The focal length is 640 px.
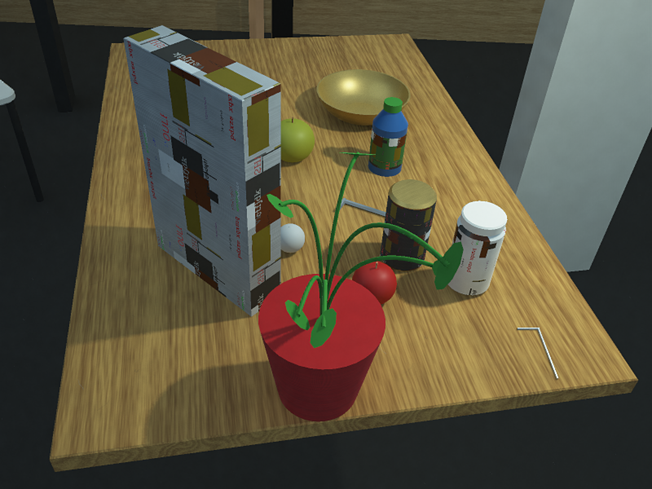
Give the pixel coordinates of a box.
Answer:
(210, 161)

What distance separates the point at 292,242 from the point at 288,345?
0.282 m

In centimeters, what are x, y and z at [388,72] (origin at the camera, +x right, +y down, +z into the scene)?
(13.7, -37.8, 140.6)

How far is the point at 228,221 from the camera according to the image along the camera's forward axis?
0.771m

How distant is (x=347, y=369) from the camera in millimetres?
651

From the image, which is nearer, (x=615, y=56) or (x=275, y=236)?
(x=275, y=236)

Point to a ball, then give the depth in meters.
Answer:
(292, 238), 0.921 meters

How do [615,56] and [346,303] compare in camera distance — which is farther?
[615,56]

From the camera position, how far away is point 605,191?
6.839 feet

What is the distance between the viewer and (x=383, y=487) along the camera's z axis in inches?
65.72

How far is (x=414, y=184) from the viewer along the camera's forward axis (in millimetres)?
885

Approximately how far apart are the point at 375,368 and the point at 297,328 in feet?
0.538

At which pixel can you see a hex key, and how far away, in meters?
(362,207), 1.031 meters

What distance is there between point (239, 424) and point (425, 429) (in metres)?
1.186

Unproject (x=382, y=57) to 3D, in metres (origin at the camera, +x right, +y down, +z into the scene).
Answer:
(0.129, -0.426, 1.459)

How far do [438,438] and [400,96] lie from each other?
3.273 ft

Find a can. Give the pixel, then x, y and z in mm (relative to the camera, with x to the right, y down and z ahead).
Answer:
[410,216], at (113, -38, 859)

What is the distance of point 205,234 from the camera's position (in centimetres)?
82.7

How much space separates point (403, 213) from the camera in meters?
0.859

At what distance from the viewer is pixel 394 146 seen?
42.05 inches

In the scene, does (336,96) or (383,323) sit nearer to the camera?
(383,323)
